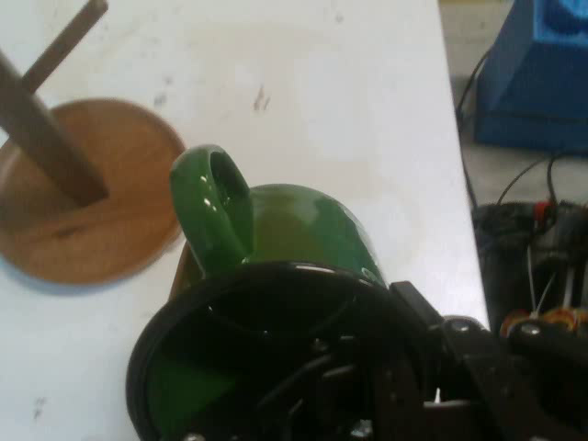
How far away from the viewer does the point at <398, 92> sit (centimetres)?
around 45.5 centimeters
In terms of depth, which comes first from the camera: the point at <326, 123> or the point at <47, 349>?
the point at <47, 349>
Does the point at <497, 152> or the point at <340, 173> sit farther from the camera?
the point at <497, 152>
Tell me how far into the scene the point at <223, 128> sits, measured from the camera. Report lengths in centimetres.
around 44.3 centimeters
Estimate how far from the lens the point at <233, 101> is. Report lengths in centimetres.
around 45.2 centimeters
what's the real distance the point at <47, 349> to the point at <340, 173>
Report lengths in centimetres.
around 24.4 centimeters
